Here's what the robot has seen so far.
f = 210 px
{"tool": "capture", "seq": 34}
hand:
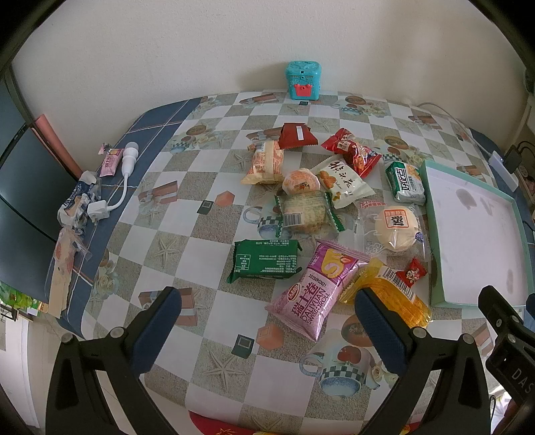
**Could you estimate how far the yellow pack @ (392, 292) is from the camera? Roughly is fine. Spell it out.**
Sixteen centimetres

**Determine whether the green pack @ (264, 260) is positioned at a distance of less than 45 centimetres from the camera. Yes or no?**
Yes

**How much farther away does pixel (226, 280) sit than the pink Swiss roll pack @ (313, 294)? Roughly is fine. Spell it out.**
Four centimetres

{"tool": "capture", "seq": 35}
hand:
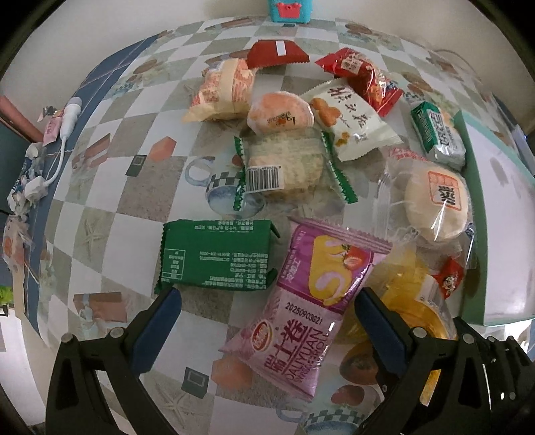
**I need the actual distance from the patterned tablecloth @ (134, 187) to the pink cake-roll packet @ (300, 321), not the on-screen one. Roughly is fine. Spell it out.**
Eighteen centimetres

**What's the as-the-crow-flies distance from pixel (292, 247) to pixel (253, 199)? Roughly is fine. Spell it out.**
Six centimetres

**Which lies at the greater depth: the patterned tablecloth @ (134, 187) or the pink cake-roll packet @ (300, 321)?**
The patterned tablecloth

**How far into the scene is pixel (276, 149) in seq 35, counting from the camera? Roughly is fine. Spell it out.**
Thirteen centimetres

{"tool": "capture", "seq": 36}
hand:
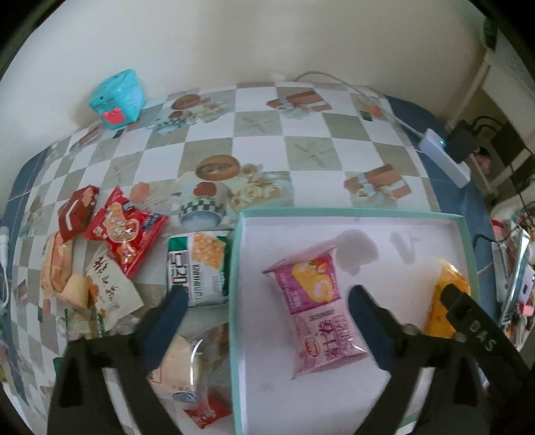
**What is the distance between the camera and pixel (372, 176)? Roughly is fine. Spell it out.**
Twenty-three centimetres

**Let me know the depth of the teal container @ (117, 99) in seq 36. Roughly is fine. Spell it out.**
Twenty-one centimetres

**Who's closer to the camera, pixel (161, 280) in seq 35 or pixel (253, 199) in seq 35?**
Pixel (161, 280) in seq 35

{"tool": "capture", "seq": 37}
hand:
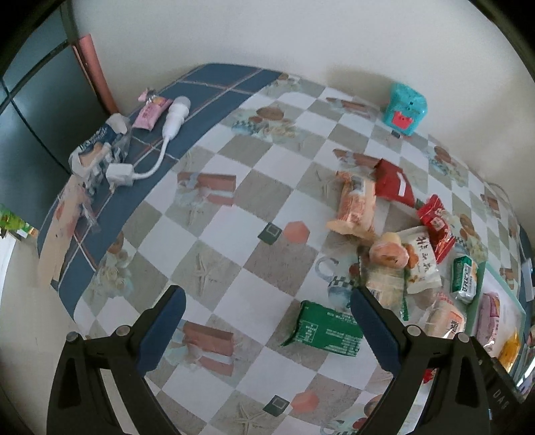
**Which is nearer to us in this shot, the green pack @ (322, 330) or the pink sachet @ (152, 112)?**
The green pack

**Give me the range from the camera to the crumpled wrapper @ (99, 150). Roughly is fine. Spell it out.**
Twenty-eight centimetres

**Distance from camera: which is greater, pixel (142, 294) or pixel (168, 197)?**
Pixel (168, 197)

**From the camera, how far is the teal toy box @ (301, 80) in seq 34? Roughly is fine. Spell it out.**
Thirty-seven centimetres

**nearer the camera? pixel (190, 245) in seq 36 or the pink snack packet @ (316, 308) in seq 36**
The pink snack packet @ (316, 308) in seq 36

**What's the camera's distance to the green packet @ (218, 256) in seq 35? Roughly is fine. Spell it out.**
Twelve centimetres

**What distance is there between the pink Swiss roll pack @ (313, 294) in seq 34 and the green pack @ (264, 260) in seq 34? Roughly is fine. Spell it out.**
Seven centimetres

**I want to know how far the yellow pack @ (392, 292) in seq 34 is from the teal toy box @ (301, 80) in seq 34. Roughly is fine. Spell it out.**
Forty-five centimetres

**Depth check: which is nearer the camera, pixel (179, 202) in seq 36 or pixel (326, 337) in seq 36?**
Pixel (326, 337) in seq 36

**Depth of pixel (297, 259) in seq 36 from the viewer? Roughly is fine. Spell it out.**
Sixteen centimetres

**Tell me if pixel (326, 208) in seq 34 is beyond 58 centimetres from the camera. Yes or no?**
No

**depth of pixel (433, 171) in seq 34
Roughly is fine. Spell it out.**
Twenty-six centimetres

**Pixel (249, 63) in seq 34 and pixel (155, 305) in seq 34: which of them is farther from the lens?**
Pixel (249, 63) in seq 34

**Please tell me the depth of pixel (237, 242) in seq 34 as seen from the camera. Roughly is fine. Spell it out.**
Twenty-four centimetres

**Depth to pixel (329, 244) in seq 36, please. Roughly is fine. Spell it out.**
Twenty centimetres

